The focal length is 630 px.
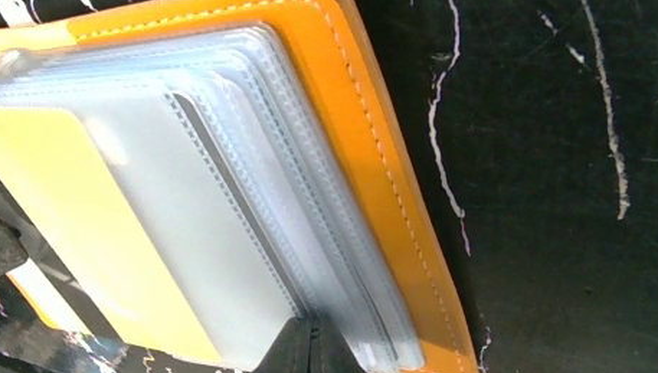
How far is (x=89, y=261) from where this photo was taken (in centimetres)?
15.0

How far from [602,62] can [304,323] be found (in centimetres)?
7.7

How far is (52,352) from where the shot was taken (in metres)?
0.27

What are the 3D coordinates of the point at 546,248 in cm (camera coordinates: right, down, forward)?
(4.0, 1.1, 11.4)

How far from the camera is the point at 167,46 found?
0.337 feet

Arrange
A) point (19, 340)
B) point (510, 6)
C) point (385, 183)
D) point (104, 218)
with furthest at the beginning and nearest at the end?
1. point (19, 340)
2. point (104, 218)
3. point (385, 183)
4. point (510, 6)

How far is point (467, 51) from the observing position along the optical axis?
0.10m

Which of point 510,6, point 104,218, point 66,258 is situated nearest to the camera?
point 510,6

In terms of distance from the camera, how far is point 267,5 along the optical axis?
0.10 metres

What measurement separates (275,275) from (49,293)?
8.3 centimetres

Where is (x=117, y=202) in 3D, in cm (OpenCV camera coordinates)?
(-4.3, 0.3, 12.7)

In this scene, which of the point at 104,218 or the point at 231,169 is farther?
the point at 104,218

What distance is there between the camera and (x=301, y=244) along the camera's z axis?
0.388 feet

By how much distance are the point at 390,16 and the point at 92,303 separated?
0.12m

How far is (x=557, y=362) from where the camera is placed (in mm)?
133

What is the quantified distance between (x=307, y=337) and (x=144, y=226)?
0.04 m

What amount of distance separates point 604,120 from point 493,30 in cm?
2.1

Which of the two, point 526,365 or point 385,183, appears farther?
point 526,365

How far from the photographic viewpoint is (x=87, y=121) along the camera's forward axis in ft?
0.37

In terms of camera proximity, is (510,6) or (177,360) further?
(177,360)

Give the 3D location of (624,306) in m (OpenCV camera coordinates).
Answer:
(0.055, 0.022, 0.115)

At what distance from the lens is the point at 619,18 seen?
84 millimetres

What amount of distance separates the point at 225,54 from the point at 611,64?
55 millimetres
